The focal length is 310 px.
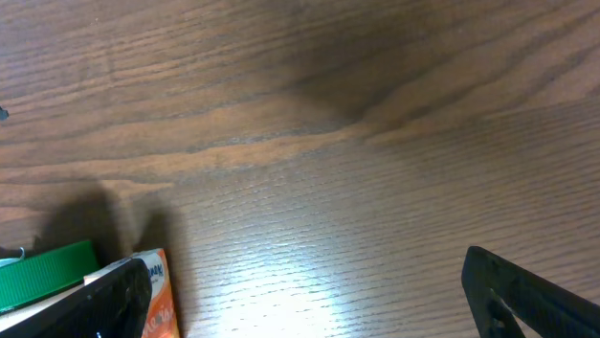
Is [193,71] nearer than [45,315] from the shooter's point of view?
No

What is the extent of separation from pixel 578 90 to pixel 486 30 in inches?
2.72

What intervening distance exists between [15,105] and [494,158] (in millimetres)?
346

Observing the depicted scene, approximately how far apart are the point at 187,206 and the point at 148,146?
0.051m

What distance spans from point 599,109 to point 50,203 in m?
0.385

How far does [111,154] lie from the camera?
22.6 cm

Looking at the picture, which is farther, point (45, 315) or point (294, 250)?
point (294, 250)

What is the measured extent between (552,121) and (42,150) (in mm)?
358

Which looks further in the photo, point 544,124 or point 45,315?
point 544,124

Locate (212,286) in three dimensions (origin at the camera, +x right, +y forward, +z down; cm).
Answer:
(-6.2, 22.0, 8.4)

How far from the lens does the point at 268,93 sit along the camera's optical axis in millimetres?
215

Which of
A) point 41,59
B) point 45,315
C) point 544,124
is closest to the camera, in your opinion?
point 45,315

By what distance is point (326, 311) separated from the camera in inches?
8.40

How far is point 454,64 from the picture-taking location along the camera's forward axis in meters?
0.203

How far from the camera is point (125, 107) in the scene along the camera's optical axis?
0.224 metres

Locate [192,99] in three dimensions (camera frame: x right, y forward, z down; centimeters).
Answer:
(-7.6, 21.9, -5.0)

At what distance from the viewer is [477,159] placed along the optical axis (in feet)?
0.666

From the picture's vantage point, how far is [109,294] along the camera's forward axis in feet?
0.253

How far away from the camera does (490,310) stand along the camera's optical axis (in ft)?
0.275

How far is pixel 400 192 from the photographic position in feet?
0.682

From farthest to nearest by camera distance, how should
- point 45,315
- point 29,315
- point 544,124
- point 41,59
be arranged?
point 41,59, point 544,124, point 29,315, point 45,315

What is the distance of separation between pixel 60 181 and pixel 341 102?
0.705 feet

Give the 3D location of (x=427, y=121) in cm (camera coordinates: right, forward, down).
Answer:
(8.4, 20.5, -3.2)
